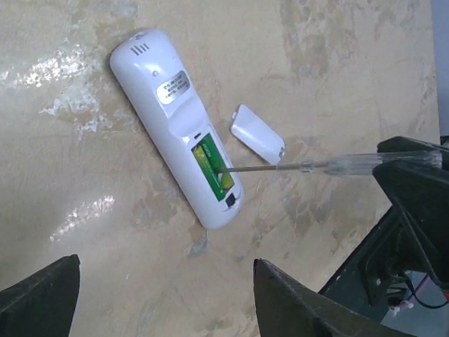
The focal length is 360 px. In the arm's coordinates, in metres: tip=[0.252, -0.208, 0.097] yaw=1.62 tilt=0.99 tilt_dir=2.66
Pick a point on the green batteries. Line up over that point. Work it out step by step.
Green batteries: at (209, 165)
Going straight down, the gripper lands at: (82, 241)
Error right in the image ~ 0.083 m
Error up in the image ~ 0.048 m
Image right, in the arm's axes = (cos(yaw), sin(yaw)) = (cos(1.62), sin(1.62)) = (-0.049, 0.999)
Image up, in the arm's axes = (-sin(yaw), cos(yaw)) = (-0.999, -0.049)
Move = error right * image right + error up * image up = 0.083 * (-0.049, 0.999) + 0.048 * (-0.999, -0.049) = (-0.052, 0.081) m
Target = tip + move = (0.252, -0.208) + (-0.052, 0.081) = (0.200, -0.127) m
Length of the move = sqrt((-0.052)**2 + 0.081**2) = 0.096 m
Already lined up (within 0.02 m)? 0.096 >= 0.02, so no
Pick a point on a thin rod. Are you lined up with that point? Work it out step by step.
Thin rod: at (346, 162)
Going straight down, the gripper lands at: (82, 241)
Error right in the image ~ 0.105 m
Error up in the image ~ 0.047 m
Image right, in the arm's axes = (cos(yaw), sin(yaw)) = (cos(1.62), sin(1.62)) = (-0.049, 0.999)
Image up, in the arm's axes = (-sin(yaw), cos(yaw)) = (-0.999, -0.049)
Move = error right * image right + error up * image up = 0.105 * (-0.049, 0.999) + 0.047 * (-0.999, -0.049) = (-0.052, 0.103) m
Target = tip + move = (0.252, -0.208) + (-0.052, 0.103) = (0.200, -0.105) m
Length of the move = sqrt((-0.052)**2 + 0.103**2) = 0.115 m
Lined up (within 0.02 m)? 0.115 >= 0.02, so no
